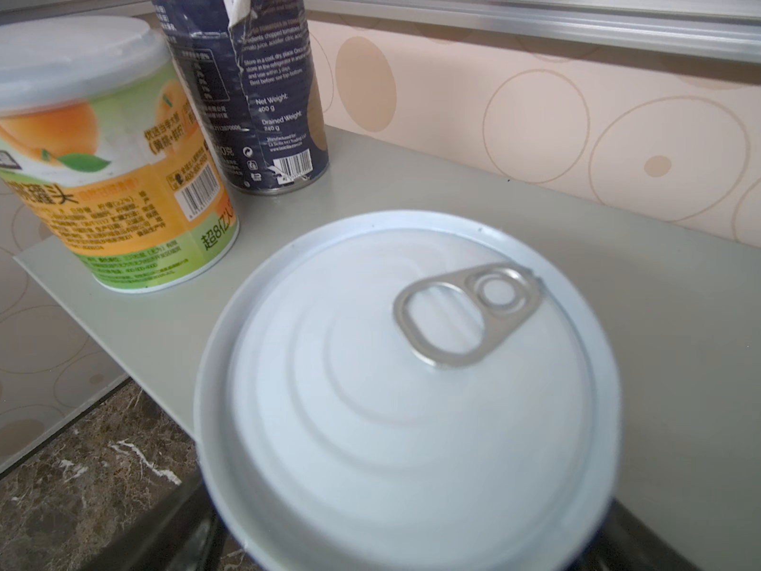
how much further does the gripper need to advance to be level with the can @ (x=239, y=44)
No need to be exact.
Approx. 11 cm.
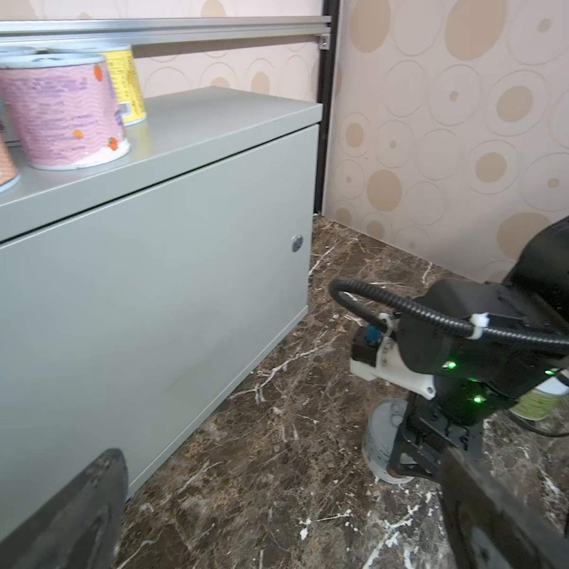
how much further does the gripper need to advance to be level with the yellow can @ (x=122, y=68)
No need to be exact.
Approx. 30 cm.
